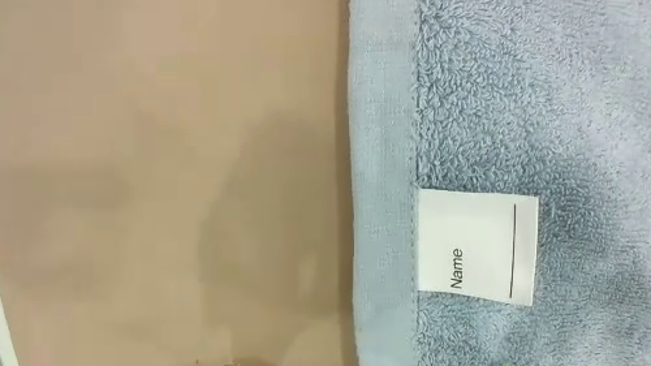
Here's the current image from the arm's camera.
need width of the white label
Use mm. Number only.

36

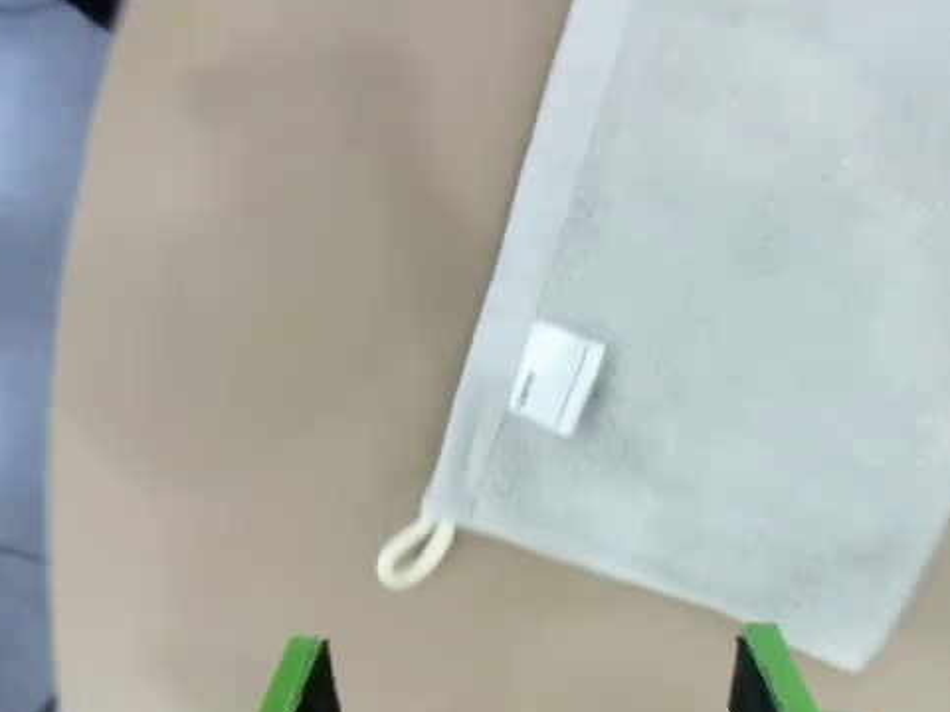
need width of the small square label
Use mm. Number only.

24

